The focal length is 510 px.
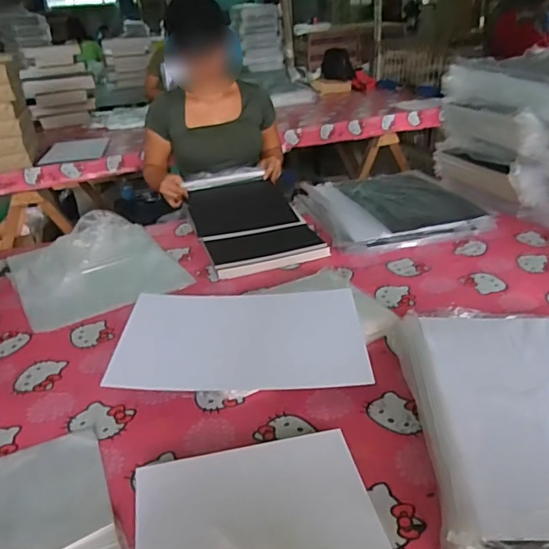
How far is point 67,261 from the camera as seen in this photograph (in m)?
1.169

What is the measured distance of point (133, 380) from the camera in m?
0.760

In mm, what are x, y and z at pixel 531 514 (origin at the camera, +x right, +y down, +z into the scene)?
(248, 232, 498)

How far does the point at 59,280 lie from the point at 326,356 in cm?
64.5

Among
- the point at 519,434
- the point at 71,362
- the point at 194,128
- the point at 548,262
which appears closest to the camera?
the point at 519,434

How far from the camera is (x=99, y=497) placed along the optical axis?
62.4 cm

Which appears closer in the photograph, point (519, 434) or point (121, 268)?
point (519, 434)

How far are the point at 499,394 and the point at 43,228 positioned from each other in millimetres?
2412

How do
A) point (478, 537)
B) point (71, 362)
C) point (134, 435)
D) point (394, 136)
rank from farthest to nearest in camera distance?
point (394, 136)
point (71, 362)
point (134, 435)
point (478, 537)

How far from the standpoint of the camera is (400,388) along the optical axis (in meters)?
0.750

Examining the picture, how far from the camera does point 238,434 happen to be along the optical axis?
69.5cm

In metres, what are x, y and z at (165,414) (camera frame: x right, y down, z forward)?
(-0.157, 0.202, 0.742)

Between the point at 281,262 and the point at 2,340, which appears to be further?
the point at 281,262

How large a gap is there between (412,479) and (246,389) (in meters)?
0.267

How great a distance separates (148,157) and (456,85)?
98.3cm

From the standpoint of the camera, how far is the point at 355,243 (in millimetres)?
1127

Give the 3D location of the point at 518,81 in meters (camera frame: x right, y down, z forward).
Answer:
(0.556, -0.439, 1.173)

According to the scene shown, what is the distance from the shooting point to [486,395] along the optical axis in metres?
0.639

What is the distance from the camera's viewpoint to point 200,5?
1.500 metres

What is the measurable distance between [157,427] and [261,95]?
1265mm

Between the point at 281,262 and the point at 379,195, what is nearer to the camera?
the point at 281,262

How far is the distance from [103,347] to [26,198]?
168.1cm

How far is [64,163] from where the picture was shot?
224.9cm
